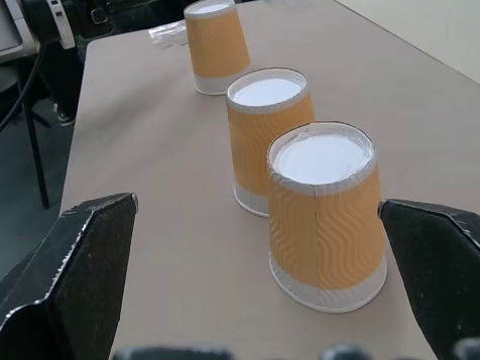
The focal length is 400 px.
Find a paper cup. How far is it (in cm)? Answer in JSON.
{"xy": [328, 240], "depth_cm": 19.2}
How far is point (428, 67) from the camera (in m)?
0.42
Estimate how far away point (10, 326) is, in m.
0.06
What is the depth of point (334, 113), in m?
0.38
